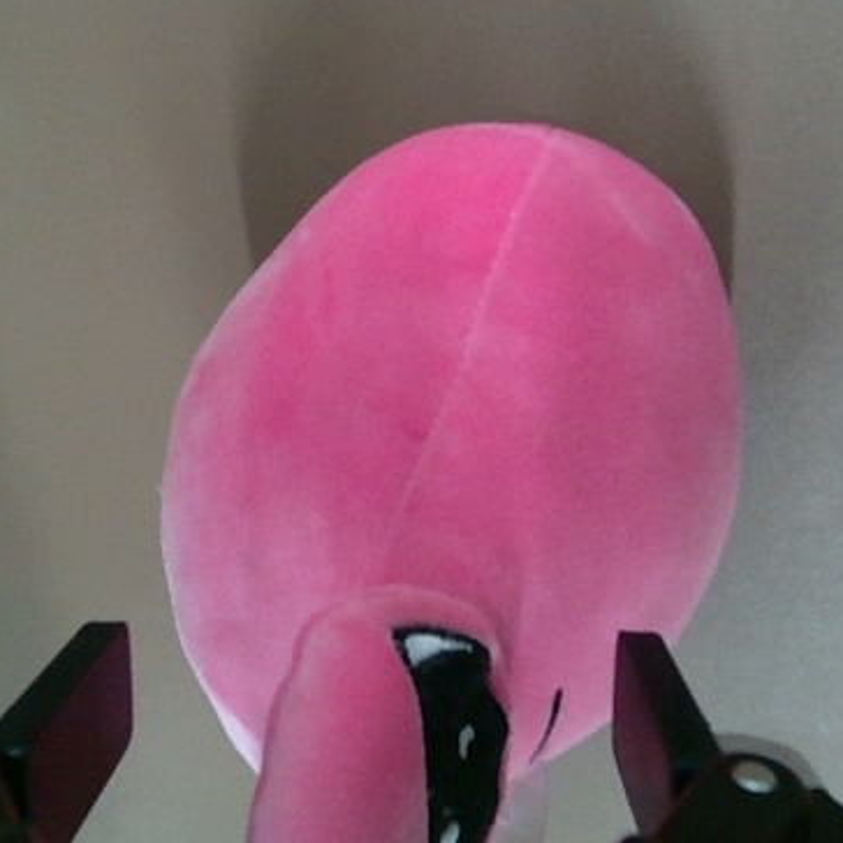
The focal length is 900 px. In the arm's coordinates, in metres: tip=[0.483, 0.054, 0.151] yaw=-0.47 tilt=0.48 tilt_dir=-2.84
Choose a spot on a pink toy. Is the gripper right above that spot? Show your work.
Pink toy: at (471, 413)
Going straight down, the gripper lands at: (371, 691)
Gap right in the image ≈ 0.008 m
Gap up in the image ≈ 0.043 m
Image right, in the arm's axes = (cos(yaw), sin(yaw)) = (cos(-0.47), sin(-0.47)) = (0.892, -0.453)
Image up, in the arm's axes = (-sin(yaw), cos(yaw)) = (0.453, 0.892)
Move = gap right × image right + gap up × image up = 0.008 × (0.892, -0.453) + 0.043 × (0.453, 0.892) = (0.027, 0.035) m
Goal = tip + move = (0.483, 0.054) + (0.027, 0.035) = (0.510, 0.089) m
Length of the move = √(0.027² + 0.035²) = 0.044 m
Lined up (within 0.02 m)? 0.044 ≥ 0.02, so no
